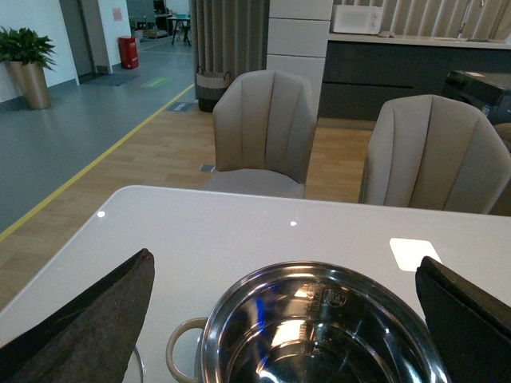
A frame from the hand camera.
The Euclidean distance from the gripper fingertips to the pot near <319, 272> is 31.7 cm.
